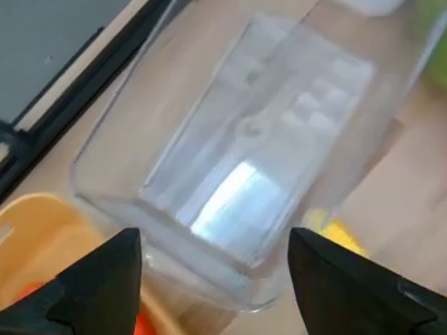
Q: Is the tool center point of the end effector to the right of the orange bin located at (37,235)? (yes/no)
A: yes
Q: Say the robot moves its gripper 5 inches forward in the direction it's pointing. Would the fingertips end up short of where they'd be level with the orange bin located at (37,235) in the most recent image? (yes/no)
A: yes
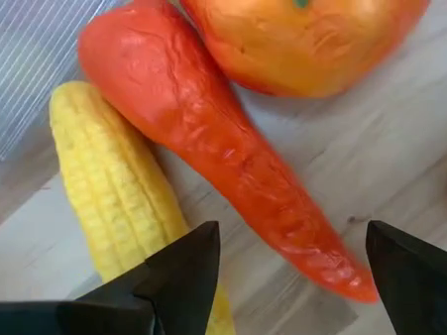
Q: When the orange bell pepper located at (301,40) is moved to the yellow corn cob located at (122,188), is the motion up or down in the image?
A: down
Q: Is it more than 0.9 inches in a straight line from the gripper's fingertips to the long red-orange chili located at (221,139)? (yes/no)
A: yes
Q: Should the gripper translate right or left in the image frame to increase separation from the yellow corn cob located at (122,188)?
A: right
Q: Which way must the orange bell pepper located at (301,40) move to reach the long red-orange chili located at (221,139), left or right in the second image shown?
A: left
